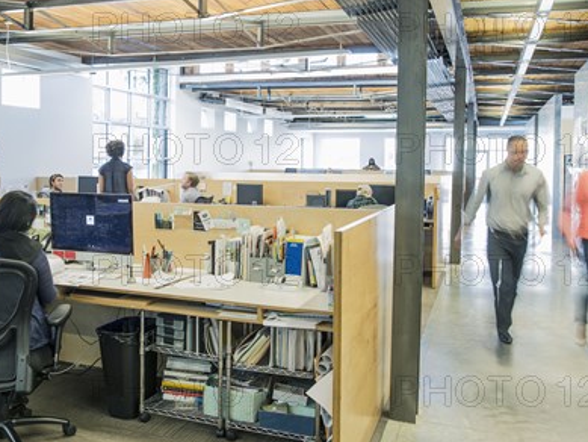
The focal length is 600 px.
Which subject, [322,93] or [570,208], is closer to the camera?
[570,208]

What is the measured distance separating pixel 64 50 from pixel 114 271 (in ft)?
20.6

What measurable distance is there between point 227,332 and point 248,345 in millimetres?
165

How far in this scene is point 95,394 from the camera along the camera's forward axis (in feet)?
11.8

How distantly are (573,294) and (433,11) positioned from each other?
133 inches

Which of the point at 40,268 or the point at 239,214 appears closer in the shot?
the point at 40,268

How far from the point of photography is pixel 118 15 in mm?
6667

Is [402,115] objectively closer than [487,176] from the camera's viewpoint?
Yes

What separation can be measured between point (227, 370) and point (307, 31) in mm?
5421

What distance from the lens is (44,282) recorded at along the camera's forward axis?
278 cm

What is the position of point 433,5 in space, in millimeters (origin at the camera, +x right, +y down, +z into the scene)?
(1028, -1605, 4462)

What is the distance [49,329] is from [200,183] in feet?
15.8

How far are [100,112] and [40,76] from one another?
203 cm

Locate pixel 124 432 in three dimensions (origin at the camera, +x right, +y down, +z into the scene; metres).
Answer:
(-0.89, 1.11, 3.12)

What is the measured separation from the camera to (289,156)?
2095 cm

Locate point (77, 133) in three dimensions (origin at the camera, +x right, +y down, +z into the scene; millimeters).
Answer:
(-3723, -1494, 9905)

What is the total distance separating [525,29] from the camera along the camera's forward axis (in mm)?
7086

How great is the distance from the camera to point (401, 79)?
10.4 feet

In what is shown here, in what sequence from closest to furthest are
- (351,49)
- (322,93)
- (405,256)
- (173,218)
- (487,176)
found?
(405,256)
(173,218)
(487,176)
(351,49)
(322,93)

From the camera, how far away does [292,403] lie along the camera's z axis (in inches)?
121

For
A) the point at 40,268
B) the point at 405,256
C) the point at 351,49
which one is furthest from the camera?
the point at 351,49

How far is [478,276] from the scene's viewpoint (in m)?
7.37

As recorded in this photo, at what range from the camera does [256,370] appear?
10.1 feet
